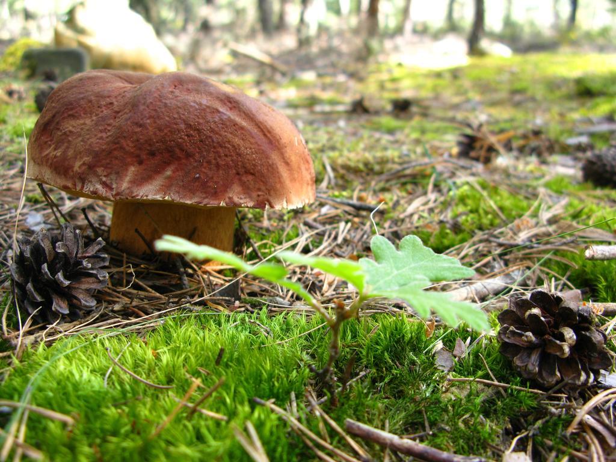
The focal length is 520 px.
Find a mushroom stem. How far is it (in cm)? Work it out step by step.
Position in the image: (170, 223)
Opposite edges: (112, 224), (234, 224)
Span in the image = 234 - 112 = 122 px
Physical span ≈ 5.9 cm
Distance = focal length · physical span / span in the image = 520 · 5.9 / 122 = 25.1 cm
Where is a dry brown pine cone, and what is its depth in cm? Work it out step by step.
Position in the image: (58, 274)
Opposite edges: (15, 292), (105, 254)
Span in the image = √((105 - 15)² + (292 - 254)²) = 98 px
Physical span ≈ 4.0 cm
Distance = focal length · physical span / span in the image = 520 · 4.0 / 98 = 21.2 cm
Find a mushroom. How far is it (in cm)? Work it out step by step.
Position in the image: (168, 153)
Opposite edges: (32, 133), (313, 178)
Span in the image = √((313 - 32)² + (178 - 133)²) = 285 px
Physical span ≈ 11.7 cm
Distance = focal length · physical span / span in the image = 520 · 11.7 / 285 = 21.3 cm
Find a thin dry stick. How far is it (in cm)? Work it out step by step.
Position in the image: (494, 384)
Opposite edges: (447, 377), (544, 391)
Span in the image = √((544 - 447)² + (391 - 377)²) = 98 px
Physical span ≈ 3.5 cm
Distance = focal length · physical span / span in the image = 520 · 3.5 / 98 = 18.6 cm
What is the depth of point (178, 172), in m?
0.202
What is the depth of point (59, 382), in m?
0.163
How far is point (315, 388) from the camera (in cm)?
17.5
